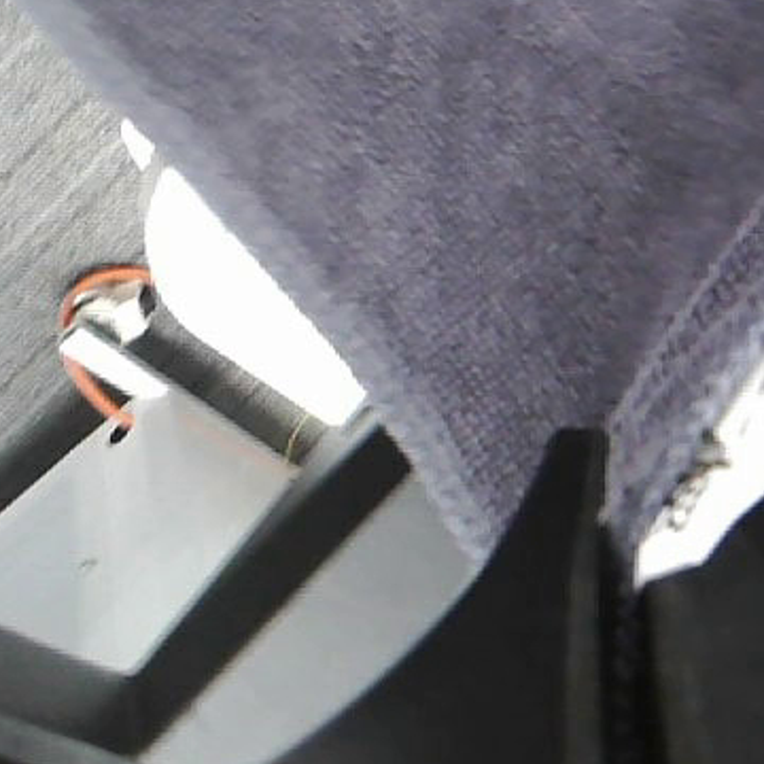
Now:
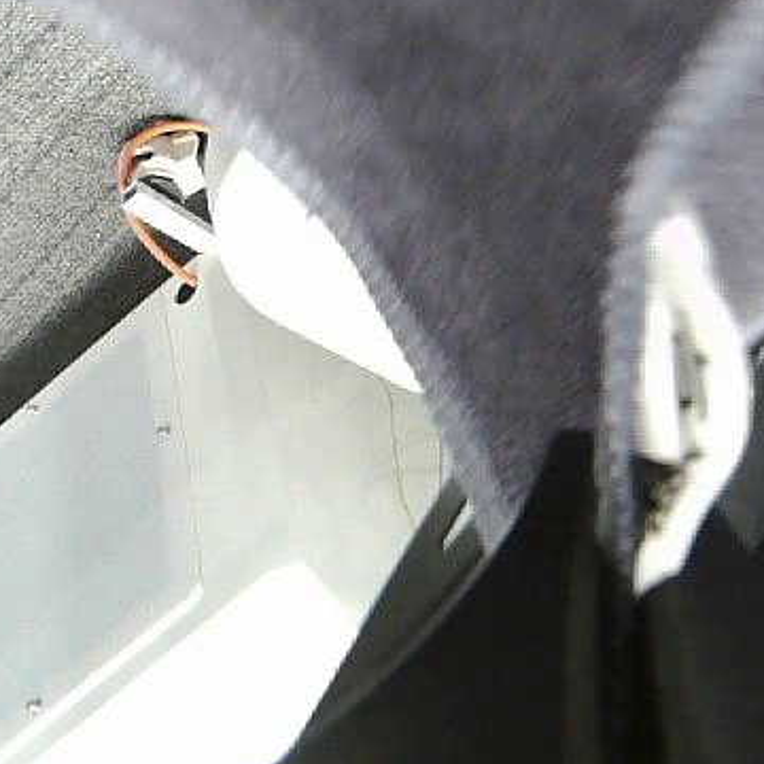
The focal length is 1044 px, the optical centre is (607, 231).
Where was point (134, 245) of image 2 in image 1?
[70, 397]
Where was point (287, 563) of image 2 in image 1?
hidden
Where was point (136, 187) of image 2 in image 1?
[77, 327]
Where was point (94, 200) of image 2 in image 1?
[34, 350]
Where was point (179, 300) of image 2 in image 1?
[112, 441]
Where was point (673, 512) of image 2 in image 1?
on the gripper
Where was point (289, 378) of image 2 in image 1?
[220, 505]
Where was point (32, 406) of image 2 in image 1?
out of view
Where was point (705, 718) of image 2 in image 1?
on the gripper
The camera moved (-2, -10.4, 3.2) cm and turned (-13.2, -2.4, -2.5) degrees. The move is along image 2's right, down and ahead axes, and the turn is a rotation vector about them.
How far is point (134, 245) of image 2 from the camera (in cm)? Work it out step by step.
Match in image 1: (70, 397)
Lens distortion: small
With the camera's turn undone = (70, 397) rotated by (13.2, 2.4, 2.5) degrees = (127, 132)
Disparity in y = 132 - 245 = -113 px
Pixels from centre = 132 - 231 = -99 px
Depth = (focal length × move down - pixels from centre × move ahead) / disparity = (1044 × (-10.4) - (-99) × 3.2) / (-113) = (-10857.6 - (-316.8)) / (-113) = -10540.8 / (-113) = 93.3 cm
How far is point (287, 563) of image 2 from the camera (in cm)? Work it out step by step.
Match in image 1: hidden, so can't triangulate
Depth by eye ≈ 67.1 cm
